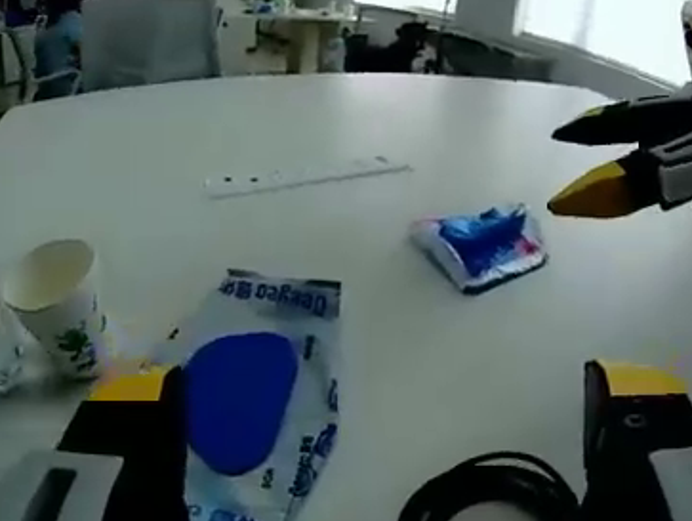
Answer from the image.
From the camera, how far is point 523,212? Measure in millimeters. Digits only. 419
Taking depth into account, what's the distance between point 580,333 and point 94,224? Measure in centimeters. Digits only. 50.8
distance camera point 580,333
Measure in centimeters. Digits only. 32.6
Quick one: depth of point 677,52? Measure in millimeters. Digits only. 1463
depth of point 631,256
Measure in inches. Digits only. 17.1
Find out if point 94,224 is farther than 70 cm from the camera No.
